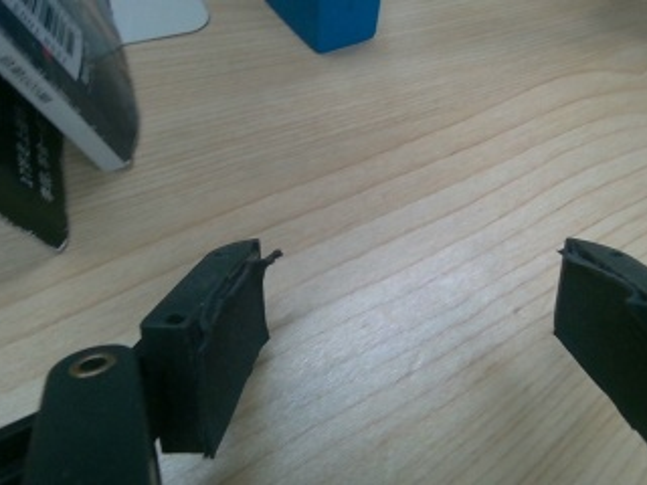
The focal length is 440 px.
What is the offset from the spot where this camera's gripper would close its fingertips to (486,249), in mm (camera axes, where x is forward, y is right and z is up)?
(18, 30, 5)

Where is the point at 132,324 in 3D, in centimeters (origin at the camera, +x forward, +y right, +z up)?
(11.6, -4.8, -2.1)

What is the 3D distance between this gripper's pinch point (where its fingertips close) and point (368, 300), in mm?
14

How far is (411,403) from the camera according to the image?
107mm

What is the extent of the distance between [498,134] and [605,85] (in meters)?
0.063

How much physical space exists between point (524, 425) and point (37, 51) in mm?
147

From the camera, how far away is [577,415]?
106 mm

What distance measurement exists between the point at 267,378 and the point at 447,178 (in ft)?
0.278

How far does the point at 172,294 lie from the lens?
0.074 meters

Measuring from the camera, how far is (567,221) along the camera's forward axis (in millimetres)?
137

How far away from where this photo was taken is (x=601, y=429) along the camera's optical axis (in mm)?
105

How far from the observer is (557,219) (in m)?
0.137

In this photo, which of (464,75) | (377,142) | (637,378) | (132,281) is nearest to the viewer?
(637,378)

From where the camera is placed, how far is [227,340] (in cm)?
7.6

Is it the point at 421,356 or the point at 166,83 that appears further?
the point at 166,83

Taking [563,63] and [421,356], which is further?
[563,63]

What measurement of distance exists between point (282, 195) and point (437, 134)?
0.199 ft

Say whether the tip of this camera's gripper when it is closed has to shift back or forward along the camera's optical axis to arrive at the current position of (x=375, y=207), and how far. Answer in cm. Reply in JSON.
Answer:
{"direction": "forward", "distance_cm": 2.5}

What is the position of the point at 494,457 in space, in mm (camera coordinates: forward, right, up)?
(101, 41, -52)

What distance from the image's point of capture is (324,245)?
12.9cm

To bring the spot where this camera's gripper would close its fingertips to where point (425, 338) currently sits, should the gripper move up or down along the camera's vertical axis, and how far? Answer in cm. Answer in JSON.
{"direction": "down", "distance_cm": 1.8}

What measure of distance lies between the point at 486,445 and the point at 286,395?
1.97 inches

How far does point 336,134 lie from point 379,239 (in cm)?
4.3

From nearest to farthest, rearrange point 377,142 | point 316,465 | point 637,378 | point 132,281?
1. point 637,378
2. point 316,465
3. point 132,281
4. point 377,142

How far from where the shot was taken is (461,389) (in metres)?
0.109

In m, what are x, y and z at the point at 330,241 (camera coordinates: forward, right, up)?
(0.130, 0.002, 0.000)

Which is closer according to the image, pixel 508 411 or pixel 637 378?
pixel 637 378
